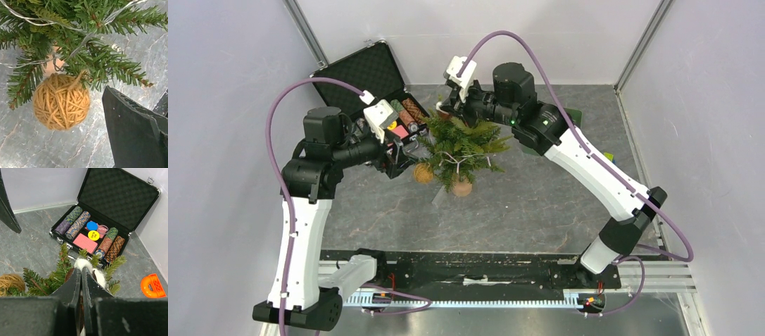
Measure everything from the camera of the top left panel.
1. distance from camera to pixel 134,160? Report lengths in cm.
10.8
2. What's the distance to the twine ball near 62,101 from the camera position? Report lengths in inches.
8.7
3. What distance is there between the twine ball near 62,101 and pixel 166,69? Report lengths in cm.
37.2
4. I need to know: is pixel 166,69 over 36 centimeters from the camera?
Yes
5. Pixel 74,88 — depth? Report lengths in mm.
228
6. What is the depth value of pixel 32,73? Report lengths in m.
0.279
